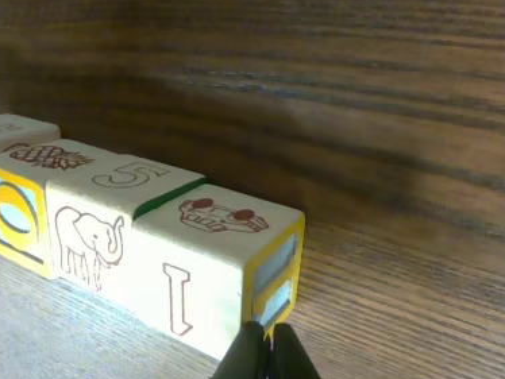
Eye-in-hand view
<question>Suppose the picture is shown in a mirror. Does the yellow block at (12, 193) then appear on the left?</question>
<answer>No.</answer>
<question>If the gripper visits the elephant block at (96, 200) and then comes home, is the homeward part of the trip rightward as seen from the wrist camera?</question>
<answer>Yes.</answer>
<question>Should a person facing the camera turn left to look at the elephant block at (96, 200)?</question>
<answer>No.</answer>
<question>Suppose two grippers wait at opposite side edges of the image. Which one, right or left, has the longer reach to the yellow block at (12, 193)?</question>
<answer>Right.</answer>
